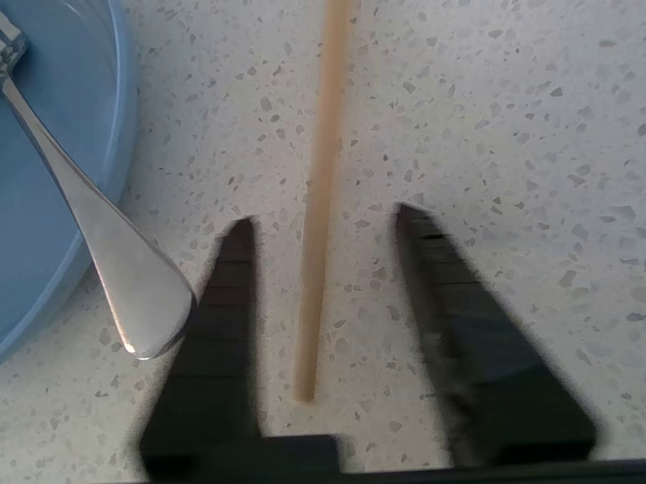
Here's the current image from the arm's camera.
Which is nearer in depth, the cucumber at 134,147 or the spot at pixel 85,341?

Not in the image.

